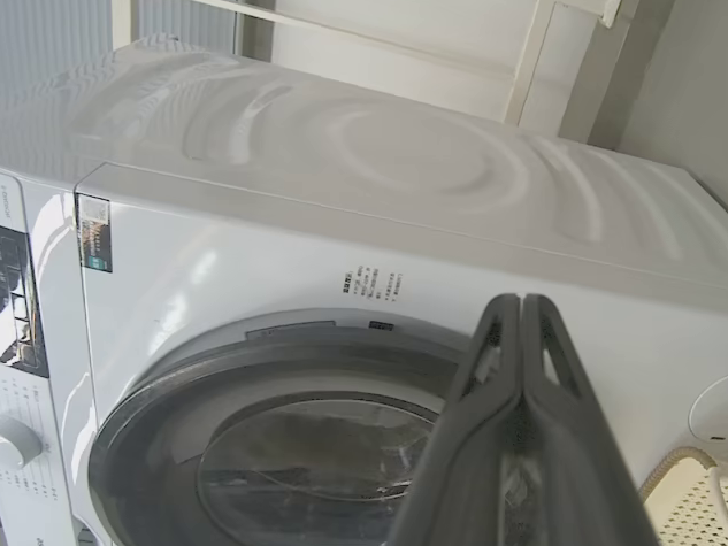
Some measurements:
### Pixel x=64, y=179 — depth (meters)?
0.458m

### Pixel x=24, y=479 — depth (meters)?
0.639m

### Pixel x=698, y=410 — depth (meters)?
0.526m

### Pixel x=191, y=522 — depth (meters)?
0.620m

### Pixel x=682, y=104 — depth (meters)?
0.856m

### Pixel x=68, y=176 — depth (meters)?
0.464m

### What's the camera's distance to pixel x=505, y=21 (meters)?
1.128m

